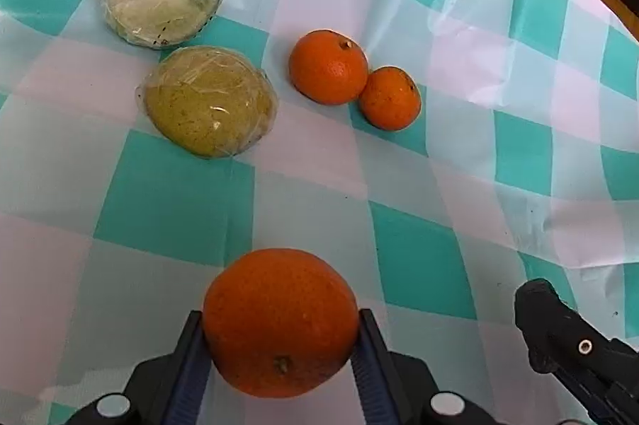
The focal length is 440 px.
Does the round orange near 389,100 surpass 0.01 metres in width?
yes
